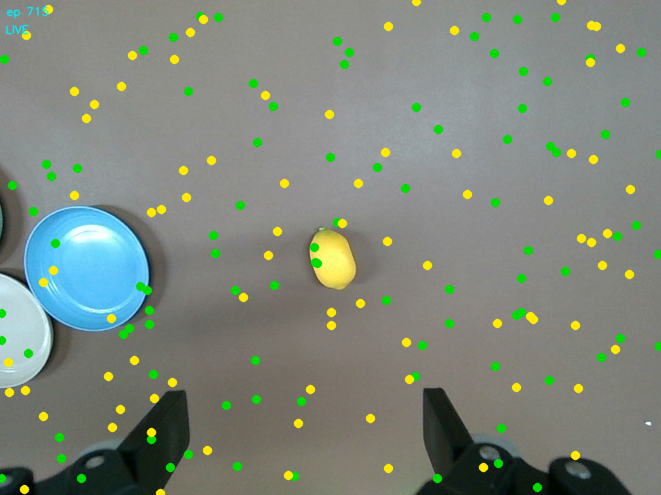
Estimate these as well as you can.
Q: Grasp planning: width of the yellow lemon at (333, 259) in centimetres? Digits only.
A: 5.9
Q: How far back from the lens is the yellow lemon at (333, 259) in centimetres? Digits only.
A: 54.3
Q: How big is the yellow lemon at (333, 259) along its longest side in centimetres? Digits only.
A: 9.2
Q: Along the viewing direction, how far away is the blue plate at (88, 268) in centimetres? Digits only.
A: 61.8
